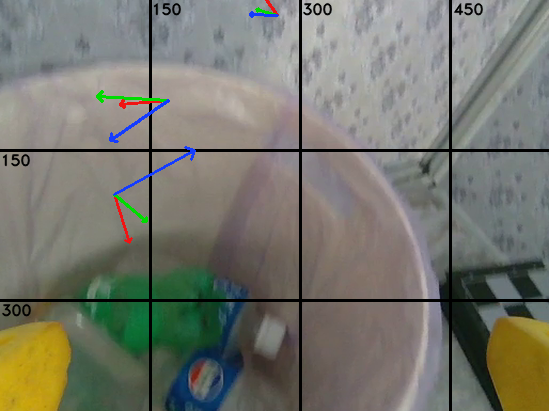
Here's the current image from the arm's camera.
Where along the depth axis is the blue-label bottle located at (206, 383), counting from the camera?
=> 33.1 centimetres
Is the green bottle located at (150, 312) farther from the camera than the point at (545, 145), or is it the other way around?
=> the point at (545, 145)
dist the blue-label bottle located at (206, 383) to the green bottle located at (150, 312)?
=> 7.2 centimetres
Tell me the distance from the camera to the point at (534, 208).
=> 67.6 centimetres
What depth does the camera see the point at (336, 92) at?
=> 51.5 centimetres
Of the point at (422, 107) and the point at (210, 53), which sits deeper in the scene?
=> the point at (422, 107)
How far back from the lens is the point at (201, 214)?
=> 38.5 centimetres
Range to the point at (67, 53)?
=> 31.3 centimetres
